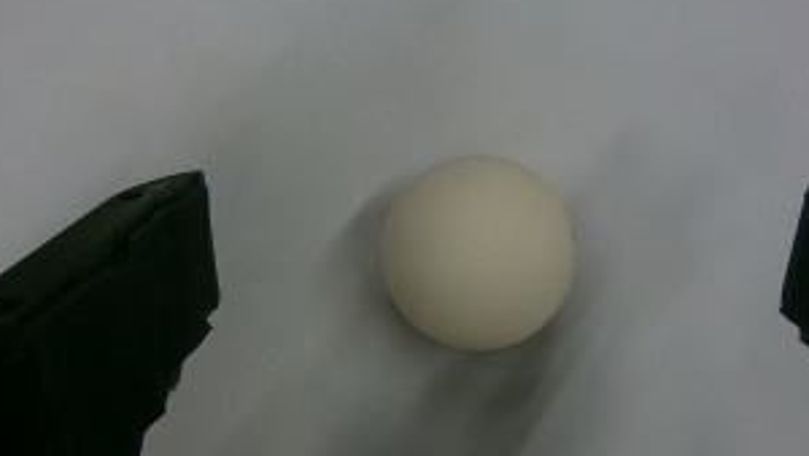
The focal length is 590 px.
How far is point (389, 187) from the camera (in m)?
0.148
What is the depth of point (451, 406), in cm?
13.1
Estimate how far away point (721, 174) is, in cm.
15.6
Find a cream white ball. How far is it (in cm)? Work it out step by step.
Pixel: (478, 246)
Edges: (478, 157), (478, 349)
Apparent size = 349 - 157 = 192 px
True size ~ 3.8 cm
Depth = focal length * true size / apparent size = 590 * 3.8 / 192 = 11.7 cm
